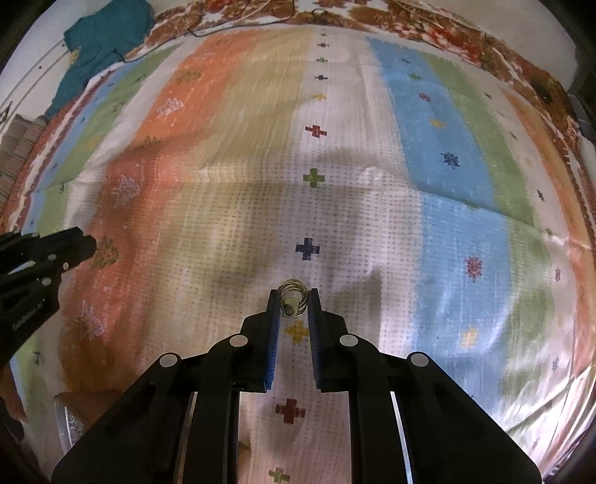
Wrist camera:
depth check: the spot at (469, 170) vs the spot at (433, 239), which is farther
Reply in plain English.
the spot at (469, 170)
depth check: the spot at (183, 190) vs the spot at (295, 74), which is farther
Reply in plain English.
the spot at (295, 74)
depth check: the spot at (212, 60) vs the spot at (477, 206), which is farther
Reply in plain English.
the spot at (212, 60)
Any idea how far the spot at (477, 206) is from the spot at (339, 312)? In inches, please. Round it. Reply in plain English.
approx 6 inches
